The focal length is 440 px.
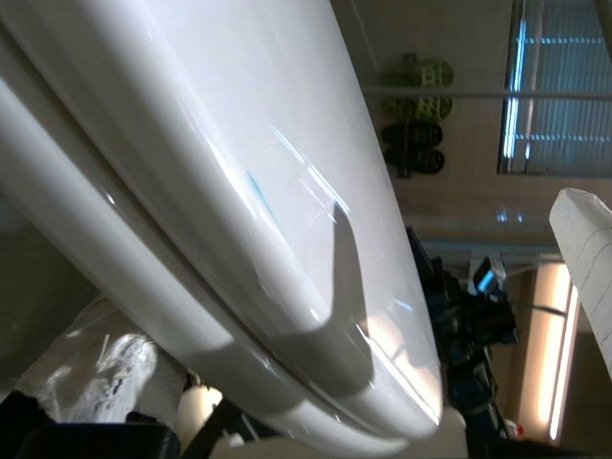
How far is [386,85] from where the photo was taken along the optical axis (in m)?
1.57

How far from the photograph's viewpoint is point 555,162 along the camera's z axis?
148.1 centimetres

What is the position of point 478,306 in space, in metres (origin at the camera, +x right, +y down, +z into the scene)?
(0.233, 0.104, 0.563)

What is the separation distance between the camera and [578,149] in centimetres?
145.6

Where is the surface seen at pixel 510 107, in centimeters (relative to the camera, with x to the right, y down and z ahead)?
(73.2, -43.8, 148.8)

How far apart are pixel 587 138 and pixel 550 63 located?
0.29 metres

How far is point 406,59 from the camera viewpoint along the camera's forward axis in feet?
5.02

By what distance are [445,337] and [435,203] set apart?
3.622 feet

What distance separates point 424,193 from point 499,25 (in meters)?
0.63

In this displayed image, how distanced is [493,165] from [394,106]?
425 mm

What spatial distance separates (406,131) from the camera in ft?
5.15

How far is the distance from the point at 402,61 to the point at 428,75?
4.12 inches

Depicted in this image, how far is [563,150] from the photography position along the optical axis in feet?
4.81

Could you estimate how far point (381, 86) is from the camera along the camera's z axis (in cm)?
157.7

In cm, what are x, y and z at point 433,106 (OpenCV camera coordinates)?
(46.7, -44.9, 154.4)

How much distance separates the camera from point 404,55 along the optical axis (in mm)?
1528

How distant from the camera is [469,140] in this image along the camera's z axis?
5.038 ft
